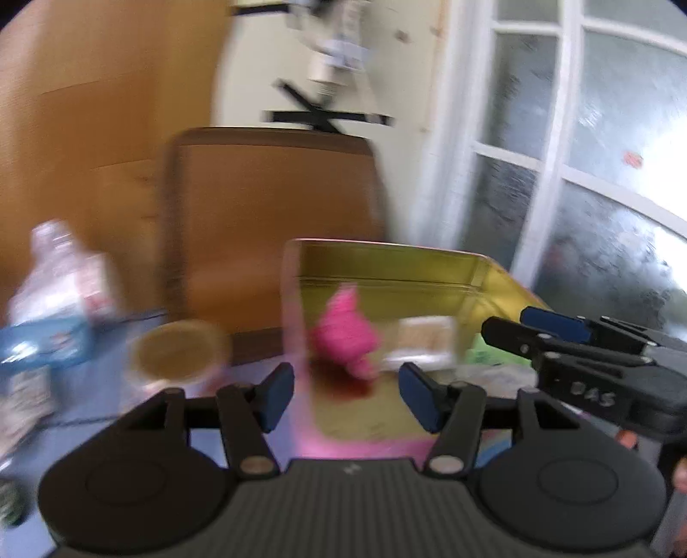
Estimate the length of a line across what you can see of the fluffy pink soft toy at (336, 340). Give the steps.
Real size: about 5.7 cm
Opposite edges: (316, 349), (371, 325)
Size in pixels = sqrt((371 - 316)^2 + (349 - 325)^2) = 60 px
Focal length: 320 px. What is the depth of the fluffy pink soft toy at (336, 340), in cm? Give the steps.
Depth = focal length * real size / size in pixels = 320 * 5.7 / 60 = 30.4 cm
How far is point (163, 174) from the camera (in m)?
0.34
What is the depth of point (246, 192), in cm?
40.5
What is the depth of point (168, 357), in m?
0.23
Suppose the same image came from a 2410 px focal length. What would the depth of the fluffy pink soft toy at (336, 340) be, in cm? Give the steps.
Depth = focal length * real size / size in pixels = 2410 * 5.7 / 60 = 228.9 cm
